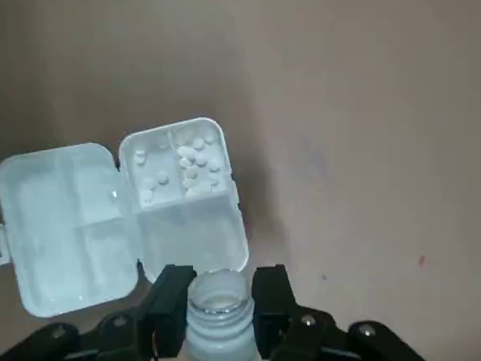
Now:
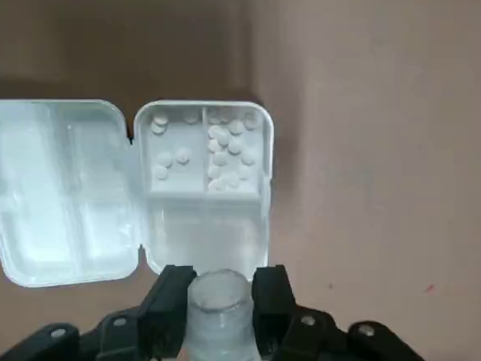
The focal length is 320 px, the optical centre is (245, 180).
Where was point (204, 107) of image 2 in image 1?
[169, 131]
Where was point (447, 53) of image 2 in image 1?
[343, 61]
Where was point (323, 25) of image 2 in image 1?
[245, 64]
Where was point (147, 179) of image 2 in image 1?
[136, 201]
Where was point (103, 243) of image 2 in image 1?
[107, 268]
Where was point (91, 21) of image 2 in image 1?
[84, 99]
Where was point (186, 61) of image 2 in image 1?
[154, 110]
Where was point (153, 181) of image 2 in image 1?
[142, 203]
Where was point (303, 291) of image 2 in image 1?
[299, 289]
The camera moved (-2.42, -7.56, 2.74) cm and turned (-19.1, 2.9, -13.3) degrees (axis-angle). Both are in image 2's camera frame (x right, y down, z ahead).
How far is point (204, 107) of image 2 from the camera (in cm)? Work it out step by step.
Same point in image 1: (169, 131)
Lens distortion: small
Without the rotation = (169, 131) rotated by (19.1, -2.9, 13.3) degrees = (170, -11)
Parallax in y = -11 - 107 = -118 px
Pixels from centre = -11 - 180 = -191 px
Depth = (focal length × move down - pixels from centre × move ahead) / parallax = (320 × (-7.56) - (-191) × 2.74) / (-118) = (-2419.2 - (-523.34)) / (-118) = -1895.86 / (-118) = 16.1 cm
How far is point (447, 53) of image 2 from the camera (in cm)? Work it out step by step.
Same point in image 1: (343, 61)
Lens distortion: small
Without the rotation = (343, 61) rotated by (19.1, -2.9, 13.3) degrees = (385, -47)
Parallax in y = -47 - 53 = -100 px
Pixels from centre = -47 - 180 = -227 px
Depth = (focal length × move down - pixels from centre × move ahead) / parallax = (320 × (-7.56) - (-227) × 2.74) / (-100) = (-2419.2 - (-621.98)) / (-100) = -1797.22 / (-100) = 18.0 cm
